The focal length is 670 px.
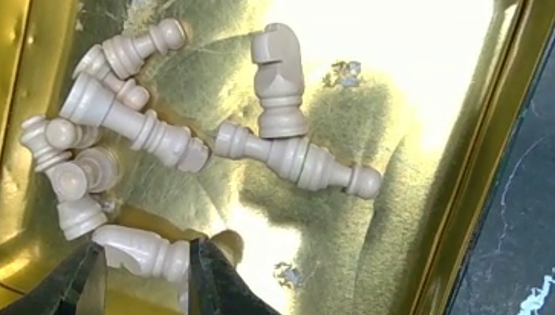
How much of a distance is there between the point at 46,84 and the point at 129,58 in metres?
0.04

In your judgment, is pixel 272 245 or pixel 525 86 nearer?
pixel 525 86

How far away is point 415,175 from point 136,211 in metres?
0.10

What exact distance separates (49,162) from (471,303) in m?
0.16

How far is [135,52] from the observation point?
0.23m

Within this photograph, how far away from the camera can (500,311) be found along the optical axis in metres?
0.25

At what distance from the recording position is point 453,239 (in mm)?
224

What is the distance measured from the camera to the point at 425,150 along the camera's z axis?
239 mm

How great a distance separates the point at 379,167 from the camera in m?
0.24

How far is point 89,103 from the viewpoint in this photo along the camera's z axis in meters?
0.22

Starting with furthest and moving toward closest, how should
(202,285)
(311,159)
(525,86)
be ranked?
(311,159), (525,86), (202,285)

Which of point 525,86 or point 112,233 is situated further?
point 112,233

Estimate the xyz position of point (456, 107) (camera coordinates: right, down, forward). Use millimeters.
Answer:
(59, -17, 236)

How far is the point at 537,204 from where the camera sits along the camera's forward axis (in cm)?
24.3

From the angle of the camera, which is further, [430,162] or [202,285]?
[430,162]

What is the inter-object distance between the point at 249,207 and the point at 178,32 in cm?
6.9

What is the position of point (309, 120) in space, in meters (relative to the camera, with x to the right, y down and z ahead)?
(0.010, -0.013, 0.241)

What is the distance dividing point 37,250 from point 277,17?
5.18 inches

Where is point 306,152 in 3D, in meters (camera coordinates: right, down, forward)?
(0.009, -0.002, 0.228)

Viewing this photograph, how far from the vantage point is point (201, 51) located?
0.24 meters

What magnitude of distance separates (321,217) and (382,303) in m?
0.04

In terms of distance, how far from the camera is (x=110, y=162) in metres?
0.24

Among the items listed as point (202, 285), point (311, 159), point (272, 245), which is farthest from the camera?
point (272, 245)
